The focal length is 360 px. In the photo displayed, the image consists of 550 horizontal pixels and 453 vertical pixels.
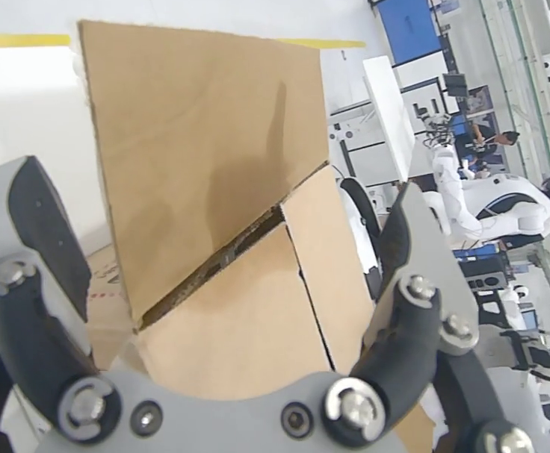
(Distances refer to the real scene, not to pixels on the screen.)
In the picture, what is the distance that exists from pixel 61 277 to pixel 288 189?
22.2cm

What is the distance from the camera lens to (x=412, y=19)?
211.92 inches

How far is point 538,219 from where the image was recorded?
172.9 centimetres

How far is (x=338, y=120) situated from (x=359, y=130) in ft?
0.871

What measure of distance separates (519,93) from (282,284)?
6.709 meters

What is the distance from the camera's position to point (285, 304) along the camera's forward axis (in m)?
0.262

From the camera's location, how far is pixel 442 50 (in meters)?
5.393

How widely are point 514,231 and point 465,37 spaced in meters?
5.157

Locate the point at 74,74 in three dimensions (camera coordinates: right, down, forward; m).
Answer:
(-0.189, -0.143, 0.298)

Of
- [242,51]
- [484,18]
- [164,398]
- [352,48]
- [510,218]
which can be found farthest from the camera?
[484,18]

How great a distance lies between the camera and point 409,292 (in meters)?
0.091

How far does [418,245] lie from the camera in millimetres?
105

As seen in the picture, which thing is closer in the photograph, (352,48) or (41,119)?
(41,119)

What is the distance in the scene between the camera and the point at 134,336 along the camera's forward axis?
0.493ft

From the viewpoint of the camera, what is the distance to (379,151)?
3099mm

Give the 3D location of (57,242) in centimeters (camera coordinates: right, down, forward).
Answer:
(-5.9, 0.5, 9.1)

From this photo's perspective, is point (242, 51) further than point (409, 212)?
Yes

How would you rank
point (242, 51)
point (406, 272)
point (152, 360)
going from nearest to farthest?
point (406, 272)
point (152, 360)
point (242, 51)

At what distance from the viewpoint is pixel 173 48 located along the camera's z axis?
14.1 centimetres

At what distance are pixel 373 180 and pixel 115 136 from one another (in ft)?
10.768

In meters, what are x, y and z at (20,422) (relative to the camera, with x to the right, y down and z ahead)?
(-0.180, 0.142, 0.246)

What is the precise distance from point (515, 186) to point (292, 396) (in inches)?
83.03

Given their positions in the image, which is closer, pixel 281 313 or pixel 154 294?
pixel 154 294
